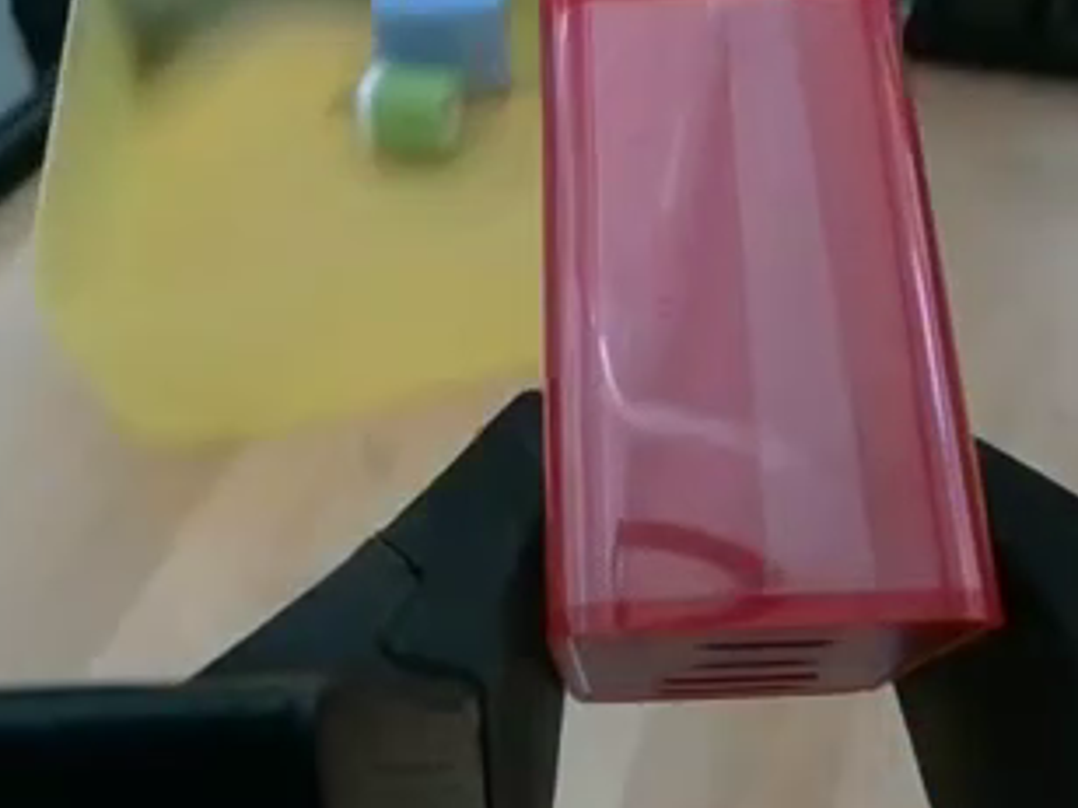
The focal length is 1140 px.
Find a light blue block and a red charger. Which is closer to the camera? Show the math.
Light blue block: pixel (435, 12), depth: about 45.9 cm
Red charger: pixel (771, 550), depth: about 6.8 cm
Compare the depths: 6.8 < 45.9
Answer: red charger
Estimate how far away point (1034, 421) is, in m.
0.340
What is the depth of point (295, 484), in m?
0.332
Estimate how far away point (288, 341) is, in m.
0.324
